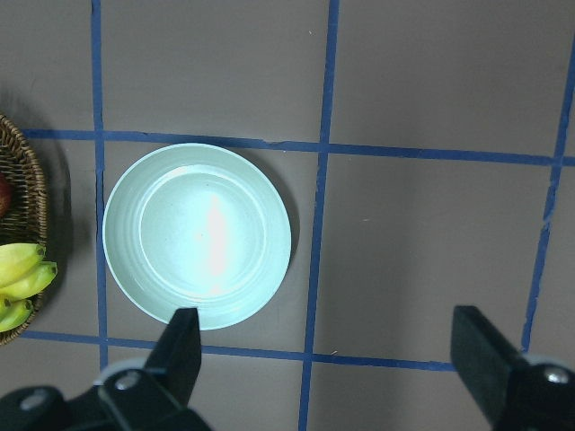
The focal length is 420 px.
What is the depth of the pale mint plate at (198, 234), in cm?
43.3
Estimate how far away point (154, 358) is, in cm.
11.1
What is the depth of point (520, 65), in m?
0.41
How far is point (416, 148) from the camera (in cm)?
43.0
